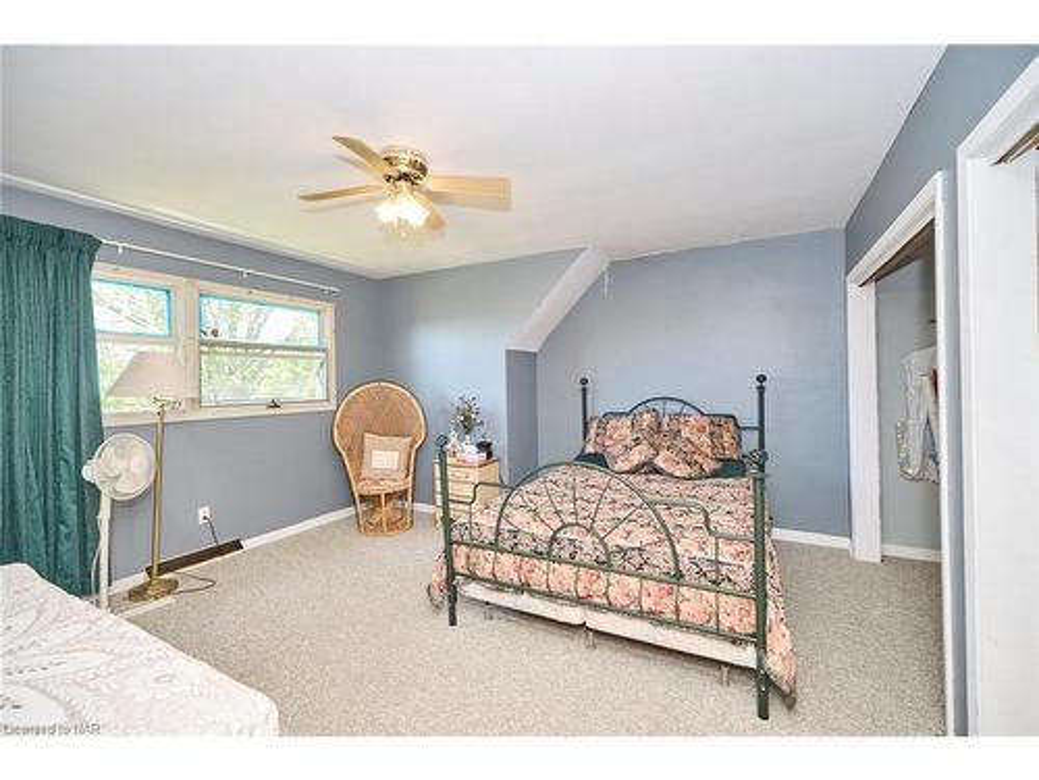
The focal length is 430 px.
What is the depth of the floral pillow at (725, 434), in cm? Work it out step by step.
Edge pixels: (723, 414), (727, 459)
Physical span ≈ 37.4 cm
Apparent span = √((727 − 723)² + (459 − 414)²) = 45 px
Depth = focal length × physical span ÷ apparent span = 430 × 37.4 ÷ 45 = 357.4 cm
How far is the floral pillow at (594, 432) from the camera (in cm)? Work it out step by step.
Edge pixels: (596, 416), (593, 452)
Physical span ≈ 33.0 cm
Apparent span = √((596 − 593)² + (452 − 416)²) = 36 px
Depth = focal length × physical span ÷ apparent span = 430 × 33.0 ÷ 36 = 394.2 cm
